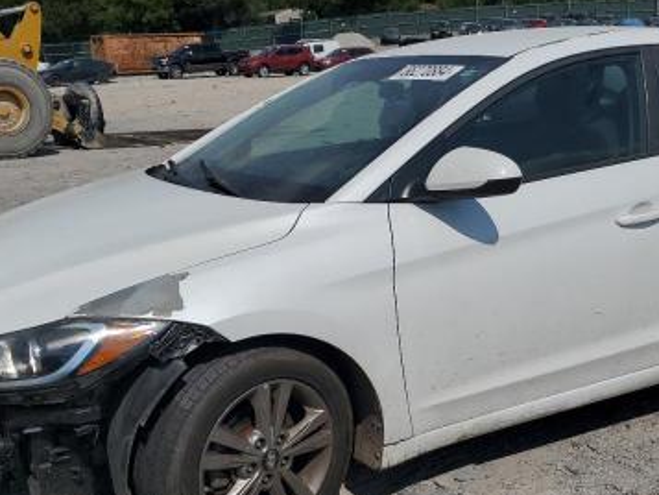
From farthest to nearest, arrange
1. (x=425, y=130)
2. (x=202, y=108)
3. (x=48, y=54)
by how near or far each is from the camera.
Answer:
(x=48, y=54) → (x=202, y=108) → (x=425, y=130)

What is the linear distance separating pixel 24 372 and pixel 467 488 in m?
1.71

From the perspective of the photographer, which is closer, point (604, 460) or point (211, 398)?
point (211, 398)

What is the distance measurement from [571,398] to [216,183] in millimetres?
1583

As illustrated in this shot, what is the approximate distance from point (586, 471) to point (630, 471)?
17 cm

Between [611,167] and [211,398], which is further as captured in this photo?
[611,167]

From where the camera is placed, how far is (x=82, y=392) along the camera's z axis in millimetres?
3039

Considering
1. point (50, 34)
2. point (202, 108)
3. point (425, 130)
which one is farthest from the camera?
point (50, 34)

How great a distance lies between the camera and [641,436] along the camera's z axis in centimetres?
423

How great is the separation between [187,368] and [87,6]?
79657 mm

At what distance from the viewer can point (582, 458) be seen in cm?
405

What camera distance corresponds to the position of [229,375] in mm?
3142

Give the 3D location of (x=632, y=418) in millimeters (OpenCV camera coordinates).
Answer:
(1327, 749, 4435)

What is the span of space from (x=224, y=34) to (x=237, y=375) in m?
63.6

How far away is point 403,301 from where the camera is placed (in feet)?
11.3

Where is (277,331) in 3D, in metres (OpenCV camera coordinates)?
(-0.16, 0.26, 3.21)

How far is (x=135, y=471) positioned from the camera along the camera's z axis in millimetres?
3156

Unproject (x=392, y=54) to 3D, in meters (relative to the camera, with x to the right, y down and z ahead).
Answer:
(0.28, -0.86, 4.61)

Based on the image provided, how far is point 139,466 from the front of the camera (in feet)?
10.3

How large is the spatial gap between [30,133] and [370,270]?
42.5 ft

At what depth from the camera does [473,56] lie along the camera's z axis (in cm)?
410

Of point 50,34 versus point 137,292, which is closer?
point 137,292

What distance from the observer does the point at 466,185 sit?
3.42 metres
